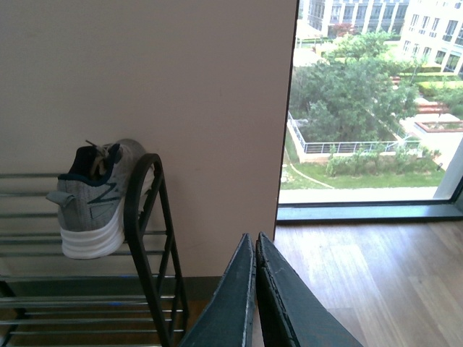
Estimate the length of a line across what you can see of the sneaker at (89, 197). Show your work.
Actual size: about 16.4 cm
Edge pixels: (75, 258), (102, 146)
Apparent size = sqrt((102 - 75)^2 + (258 - 146)^2) = 115 px
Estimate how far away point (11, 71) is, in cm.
48.4
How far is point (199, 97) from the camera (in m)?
0.525
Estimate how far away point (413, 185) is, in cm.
119.6
